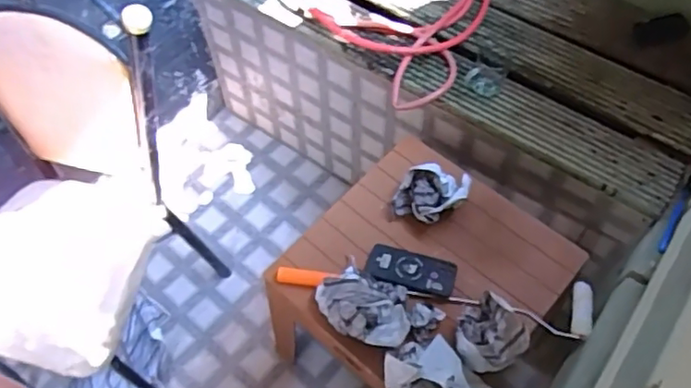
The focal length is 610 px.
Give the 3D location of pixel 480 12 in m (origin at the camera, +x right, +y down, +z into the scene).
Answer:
(0.321, -0.430, 1.443)

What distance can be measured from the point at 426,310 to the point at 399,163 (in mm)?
366

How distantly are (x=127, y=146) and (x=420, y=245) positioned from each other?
596 millimetres

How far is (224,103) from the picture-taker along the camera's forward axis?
6.353ft

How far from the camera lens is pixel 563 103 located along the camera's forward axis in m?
1.316

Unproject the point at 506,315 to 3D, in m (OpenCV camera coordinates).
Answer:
(0.270, 0.204, 1.020)

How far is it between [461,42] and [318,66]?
0.347 m

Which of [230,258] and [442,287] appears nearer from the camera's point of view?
[442,287]

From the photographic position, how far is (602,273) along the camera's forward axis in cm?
134.3

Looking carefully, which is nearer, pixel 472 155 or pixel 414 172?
pixel 414 172

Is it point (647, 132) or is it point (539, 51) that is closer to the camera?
point (647, 132)

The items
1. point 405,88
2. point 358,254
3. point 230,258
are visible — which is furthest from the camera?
point 230,258

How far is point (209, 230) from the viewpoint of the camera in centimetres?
174.8

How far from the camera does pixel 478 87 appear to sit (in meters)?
1.318

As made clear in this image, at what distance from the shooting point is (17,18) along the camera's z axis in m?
0.943

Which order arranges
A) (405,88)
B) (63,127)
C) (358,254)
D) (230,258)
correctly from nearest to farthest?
(63,127)
(358,254)
(405,88)
(230,258)

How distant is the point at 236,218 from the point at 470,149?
0.743 metres

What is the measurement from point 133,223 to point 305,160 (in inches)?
29.10

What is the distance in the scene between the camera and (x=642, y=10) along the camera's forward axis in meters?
1.405

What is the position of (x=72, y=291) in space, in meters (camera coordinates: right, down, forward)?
(-0.504, 0.180, 1.125)

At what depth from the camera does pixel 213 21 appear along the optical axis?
1626 millimetres

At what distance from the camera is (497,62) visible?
1.405 meters

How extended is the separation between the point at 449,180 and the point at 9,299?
846 millimetres
